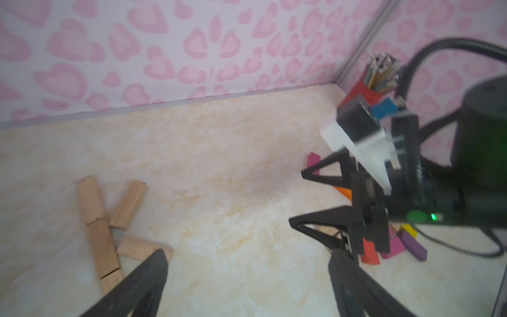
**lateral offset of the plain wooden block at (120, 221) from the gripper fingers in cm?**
left by 20.1cm

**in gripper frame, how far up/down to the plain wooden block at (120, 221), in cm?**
down by 12.3cm

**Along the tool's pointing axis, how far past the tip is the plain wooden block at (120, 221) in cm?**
14.4cm

